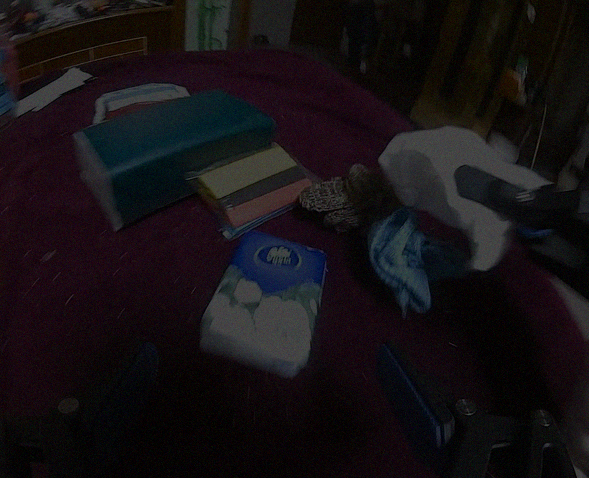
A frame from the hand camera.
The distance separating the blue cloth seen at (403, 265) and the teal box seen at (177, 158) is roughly sixteen centimetres.
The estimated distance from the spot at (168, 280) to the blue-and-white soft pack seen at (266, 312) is seven centimetres.
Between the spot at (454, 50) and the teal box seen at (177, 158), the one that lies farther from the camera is the spot at (454, 50).
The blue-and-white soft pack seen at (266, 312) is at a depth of fifteen centimetres.
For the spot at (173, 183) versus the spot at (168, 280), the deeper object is the spot at (173, 183).
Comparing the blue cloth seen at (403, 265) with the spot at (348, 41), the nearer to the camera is the blue cloth seen at (403, 265).
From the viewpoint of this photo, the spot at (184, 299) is seventeen centimetres away.
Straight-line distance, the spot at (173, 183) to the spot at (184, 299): nine centimetres.
